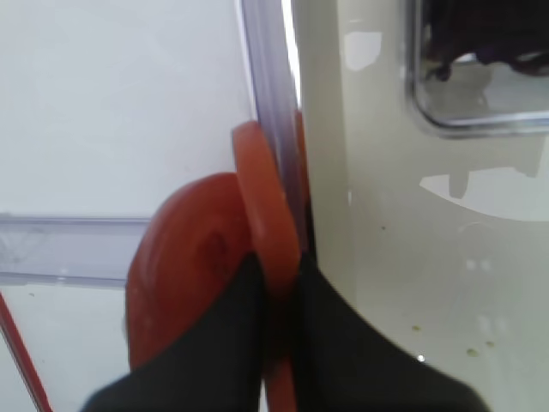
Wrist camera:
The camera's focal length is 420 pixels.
please estimate depth for the spot at 132,301
roughly 4.4 in
Give me the depth of the spot at 183,94.
roughly 6.0 in
How far is the spot at 525,241 located from the spot at 183,94?
roughly 5.0 in
From the camera's viewpoint, is the spot at 139,291 closer in than the spot at 235,335? Reply YES or NO.
NO
In this picture, how far from the camera is the spot at 525,241?
roughly 5.4 in
Could you check if the spot at 223,219 is closer to the camera than 2 in? Reply YES or NO.
NO
So how far away from us is the spot at 220,63 in this picture?
roughly 5.7 in
